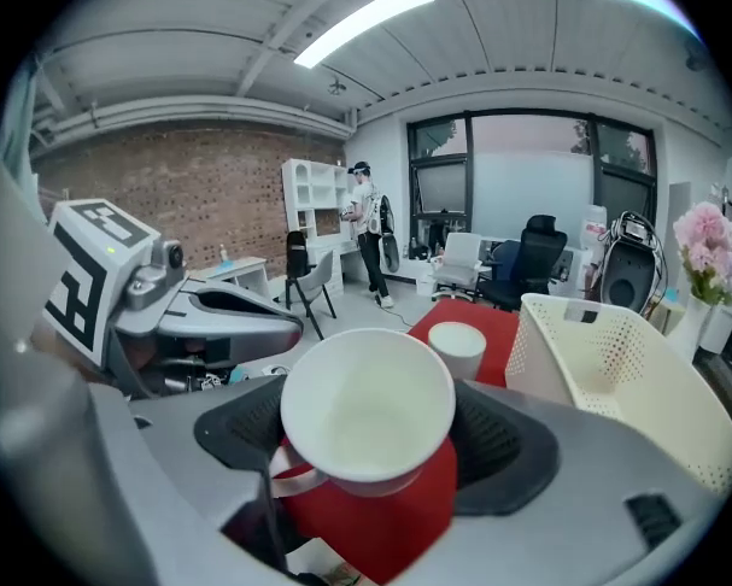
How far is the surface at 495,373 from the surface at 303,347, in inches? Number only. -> 62.2
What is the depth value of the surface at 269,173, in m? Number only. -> 2.017
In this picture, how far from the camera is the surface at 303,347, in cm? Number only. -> 158.4
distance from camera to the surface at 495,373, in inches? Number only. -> 10.6
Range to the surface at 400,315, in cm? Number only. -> 200.3
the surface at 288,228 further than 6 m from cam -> no
